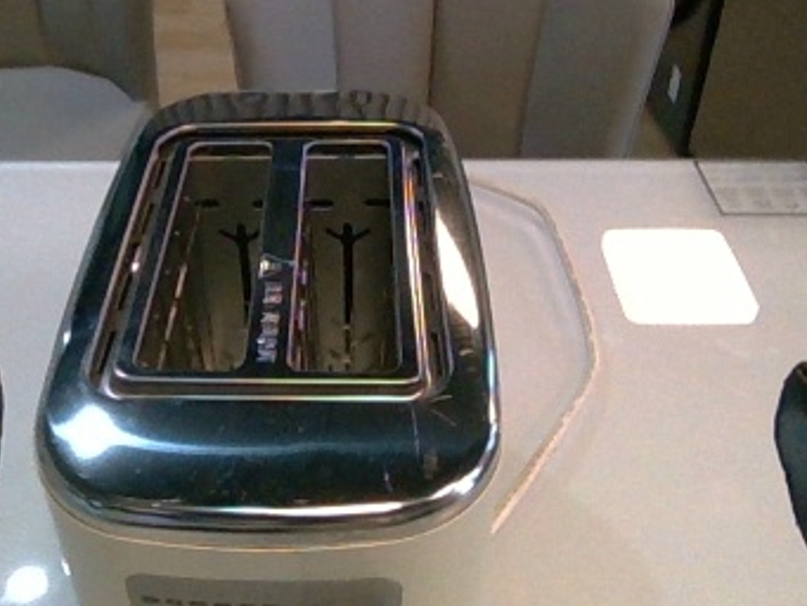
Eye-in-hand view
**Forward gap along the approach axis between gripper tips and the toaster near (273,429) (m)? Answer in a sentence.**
The along-axis distance from the fingertips to the toaster near (273,429) works out to 0.135 metres.

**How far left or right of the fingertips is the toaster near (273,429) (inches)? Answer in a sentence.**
The sideways correction needed to align the end effector with the toaster near (273,429) is 0.8 inches to the left.

